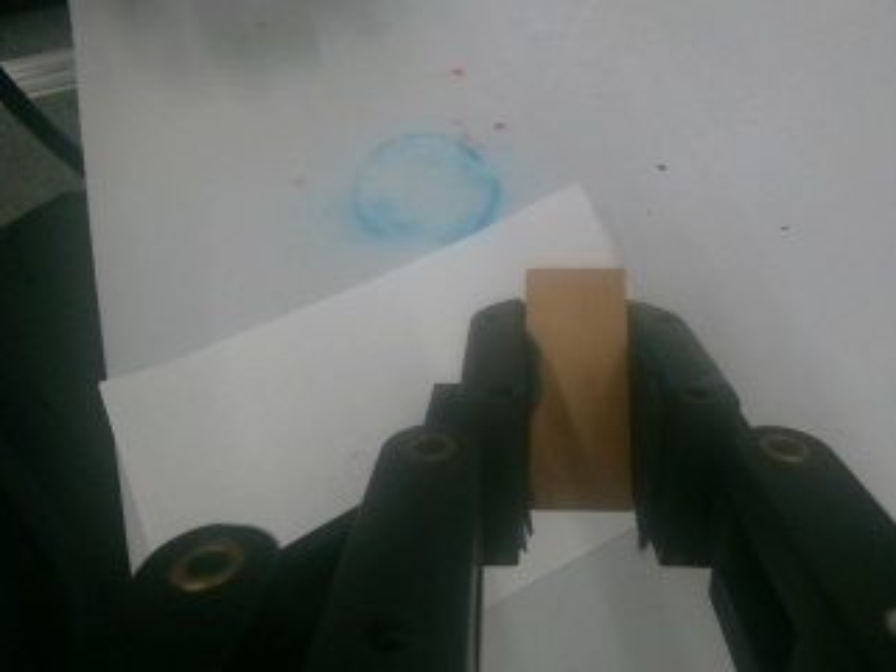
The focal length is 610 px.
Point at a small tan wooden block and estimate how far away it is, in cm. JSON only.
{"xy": [575, 298], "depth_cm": 10.2}
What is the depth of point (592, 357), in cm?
9.8
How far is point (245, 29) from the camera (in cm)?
22.7
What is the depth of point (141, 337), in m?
0.179
